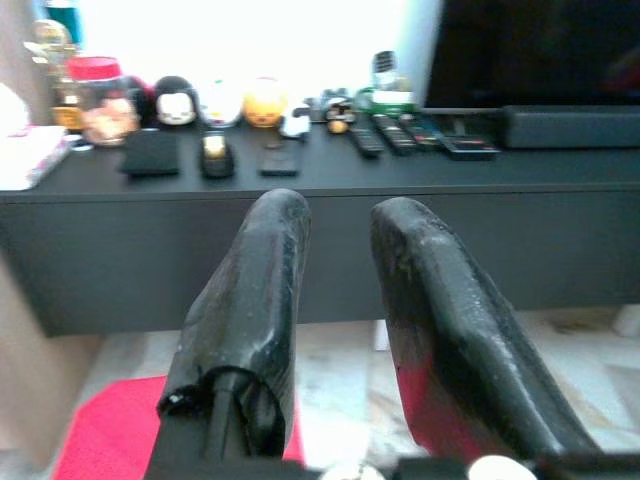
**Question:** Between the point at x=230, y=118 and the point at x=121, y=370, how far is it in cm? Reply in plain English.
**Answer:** Estimated: 67.7 cm.

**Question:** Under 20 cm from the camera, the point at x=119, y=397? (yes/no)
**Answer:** No

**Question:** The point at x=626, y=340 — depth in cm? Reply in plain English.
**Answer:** It's 112.0 cm away.

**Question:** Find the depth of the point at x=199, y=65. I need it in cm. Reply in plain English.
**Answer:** Approximately 93.3 cm.

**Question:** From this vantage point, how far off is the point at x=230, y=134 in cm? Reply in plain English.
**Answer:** Somewhere near 87.8 cm.

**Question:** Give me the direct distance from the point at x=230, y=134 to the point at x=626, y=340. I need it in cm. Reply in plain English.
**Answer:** Close to 120.7 cm.

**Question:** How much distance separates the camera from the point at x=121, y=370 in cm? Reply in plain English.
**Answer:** Roughly 100.1 cm from the viewpoint.

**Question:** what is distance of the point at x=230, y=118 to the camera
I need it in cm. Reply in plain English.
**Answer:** About 89.9 cm.

